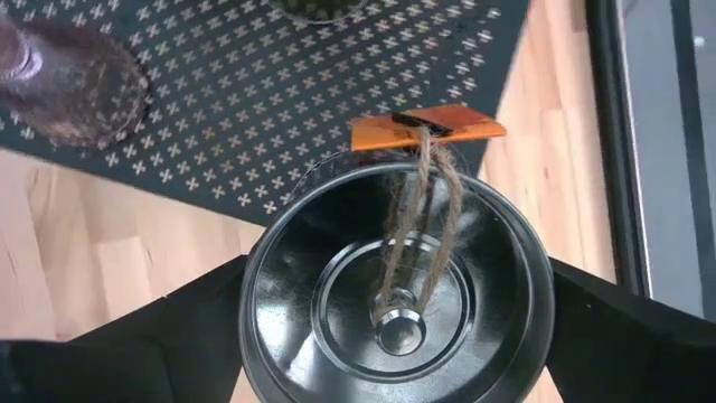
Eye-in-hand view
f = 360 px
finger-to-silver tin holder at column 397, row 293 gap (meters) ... 0.02
